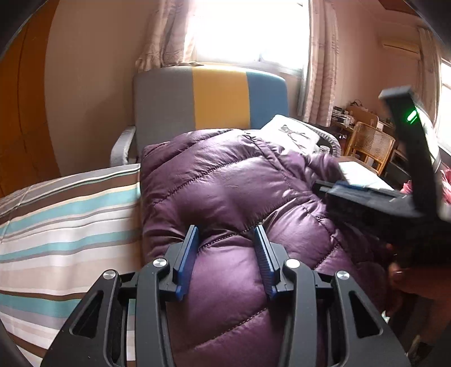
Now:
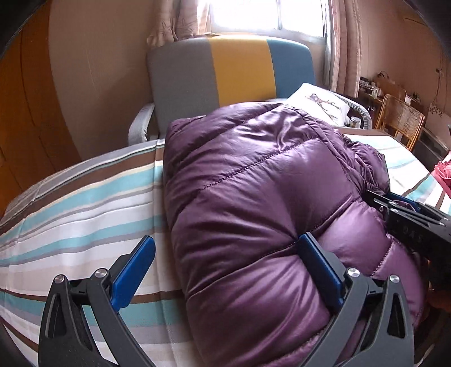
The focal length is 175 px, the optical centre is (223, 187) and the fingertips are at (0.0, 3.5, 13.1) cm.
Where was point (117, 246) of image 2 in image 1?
[103, 250]
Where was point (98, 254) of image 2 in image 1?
[87, 257]
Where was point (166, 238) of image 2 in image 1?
[140, 244]
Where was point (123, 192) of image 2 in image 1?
[108, 207]
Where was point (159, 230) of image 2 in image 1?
[136, 239]
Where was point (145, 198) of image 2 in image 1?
[127, 213]
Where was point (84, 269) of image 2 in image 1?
[75, 270]
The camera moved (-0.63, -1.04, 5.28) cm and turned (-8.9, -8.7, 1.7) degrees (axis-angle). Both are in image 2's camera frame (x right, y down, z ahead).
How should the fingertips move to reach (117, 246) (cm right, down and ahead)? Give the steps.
Same point in image 1: (103, 250)
Lens distortion: too large to triangulate
Depth by eye: about 17.3 cm
Right of the camera: about -12.8 cm
Down from the camera: about 7.1 cm
From the fingertips = (right, down, depth) - fingertips = (-12.8, 7.1, 17.3) - (0.0, 3.5, 13.1) = (-12.8, 3.6, 4.2) cm
Would closing now pinch that exact spot? no
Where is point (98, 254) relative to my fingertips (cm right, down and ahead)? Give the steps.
Same point in image 1: (87, 257)
Lens distortion: too large to triangulate
Depth by eye: about 16.4 cm
Right of the camera: about -15.6 cm
Down from the camera: about 8.4 cm
From the fingertips = (right, down, depth) - fingertips = (-15.6, 8.4, 16.4) - (0.0, 3.5, 13.1) = (-15.6, 4.9, 3.3) cm
Would closing now pinch that exact spot? no
